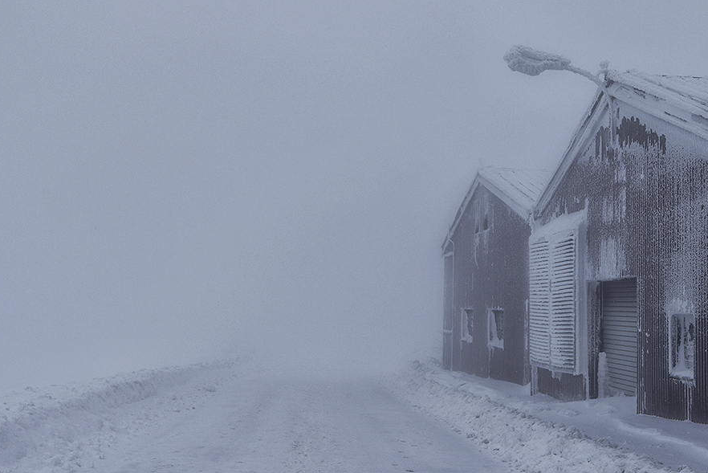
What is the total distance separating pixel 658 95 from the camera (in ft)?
41.7

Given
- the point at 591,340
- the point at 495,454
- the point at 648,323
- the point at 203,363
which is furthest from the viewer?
the point at 203,363

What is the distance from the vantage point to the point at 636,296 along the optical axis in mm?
13833

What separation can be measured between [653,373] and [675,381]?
67 cm

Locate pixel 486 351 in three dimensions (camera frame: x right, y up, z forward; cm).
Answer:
(483, -418, 2415)

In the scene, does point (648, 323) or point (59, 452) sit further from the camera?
point (648, 323)

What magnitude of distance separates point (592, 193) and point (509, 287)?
6527 millimetres

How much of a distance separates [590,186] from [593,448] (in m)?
8.37

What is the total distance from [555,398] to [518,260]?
534 centimetres

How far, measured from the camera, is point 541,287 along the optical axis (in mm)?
18414

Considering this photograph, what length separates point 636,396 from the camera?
13501 millimetres

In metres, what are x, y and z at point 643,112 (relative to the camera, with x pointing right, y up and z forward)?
(5.91, 2.54, 13.62)

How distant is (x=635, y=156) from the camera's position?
1389 centimetres

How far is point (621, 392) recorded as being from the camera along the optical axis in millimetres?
15087

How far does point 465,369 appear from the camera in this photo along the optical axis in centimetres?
2696

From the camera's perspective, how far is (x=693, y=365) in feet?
38.8

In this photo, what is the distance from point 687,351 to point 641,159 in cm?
395

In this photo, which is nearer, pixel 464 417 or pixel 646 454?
pixel 646 454

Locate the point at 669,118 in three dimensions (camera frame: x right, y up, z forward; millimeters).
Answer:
(5891, 2201, 12445)

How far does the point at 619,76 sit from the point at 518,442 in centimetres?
816

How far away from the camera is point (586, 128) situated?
16221 millimetres

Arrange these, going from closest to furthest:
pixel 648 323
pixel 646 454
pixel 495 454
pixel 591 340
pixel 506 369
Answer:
pixel 646 454 < pixel 495 454 < pixel 648 323 < pixel 591 340 < pixel 506 369

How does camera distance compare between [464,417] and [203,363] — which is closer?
[464,417]
